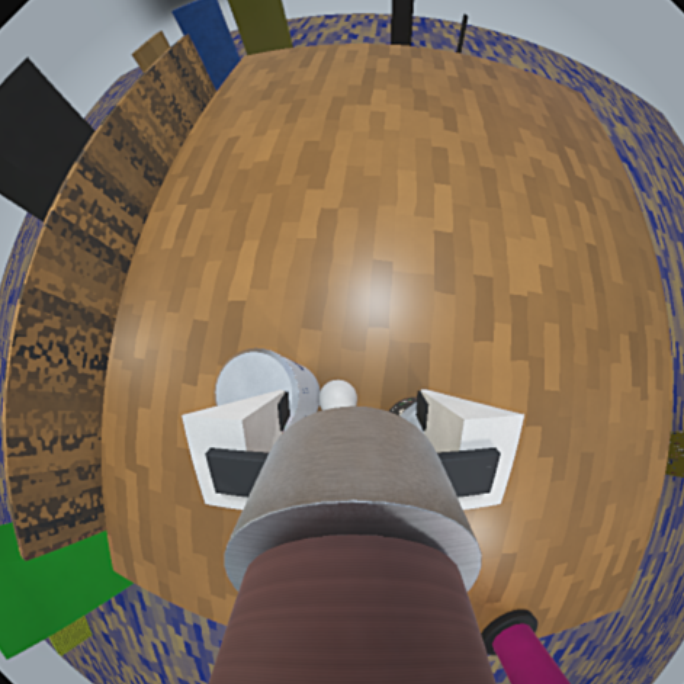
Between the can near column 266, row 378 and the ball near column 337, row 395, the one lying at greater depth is the ball.
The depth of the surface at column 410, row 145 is 38.3 cm.
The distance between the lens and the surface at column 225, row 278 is 36.5 cm.
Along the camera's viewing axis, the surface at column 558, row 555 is 25.1 cm out.
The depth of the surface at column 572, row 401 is 29.2 cm.
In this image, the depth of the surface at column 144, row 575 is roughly 29.4 cm.
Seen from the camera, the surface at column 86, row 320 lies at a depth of 42.2 cm.
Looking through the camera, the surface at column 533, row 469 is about 28.3 cm away.
